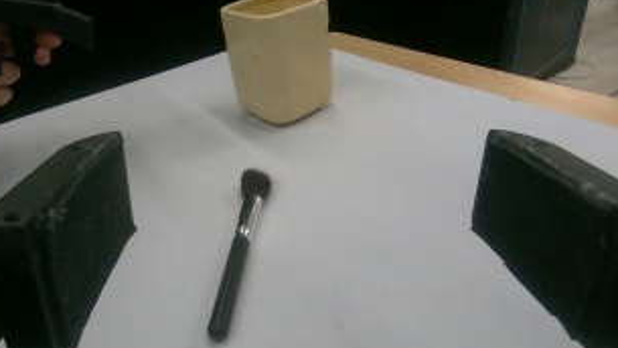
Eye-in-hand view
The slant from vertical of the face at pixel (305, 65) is 2°.
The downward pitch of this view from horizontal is 33°.
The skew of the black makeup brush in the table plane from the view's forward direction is 5°.
